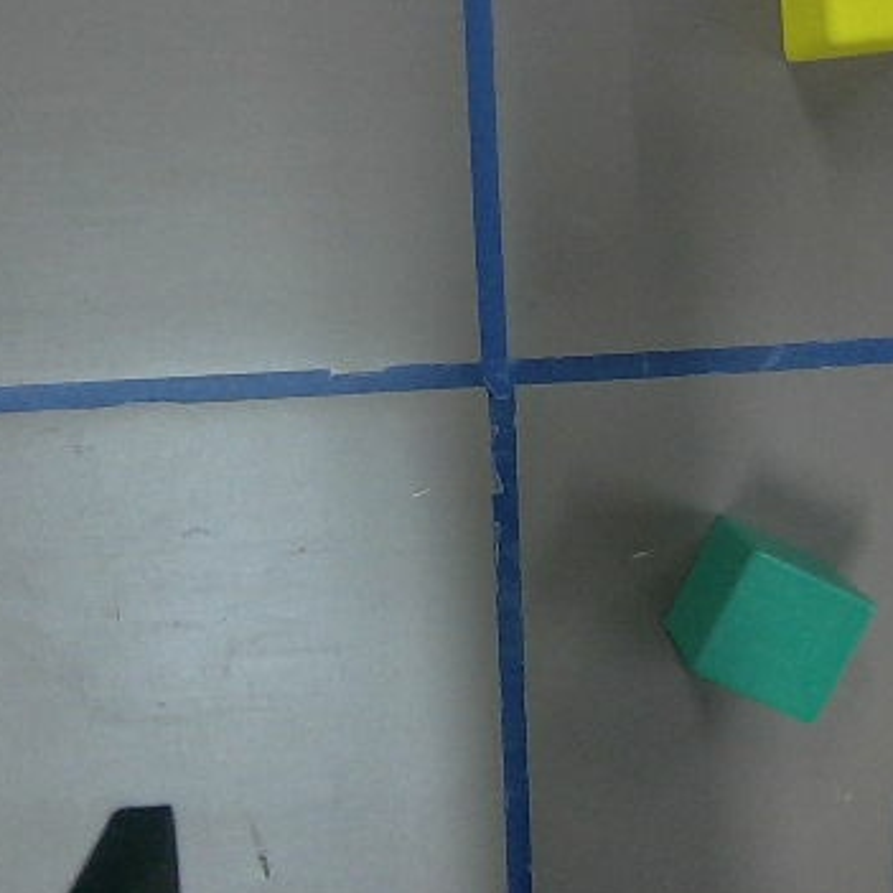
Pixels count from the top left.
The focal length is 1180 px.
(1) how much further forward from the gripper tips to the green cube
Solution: 0.246 meters
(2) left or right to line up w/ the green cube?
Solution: Right
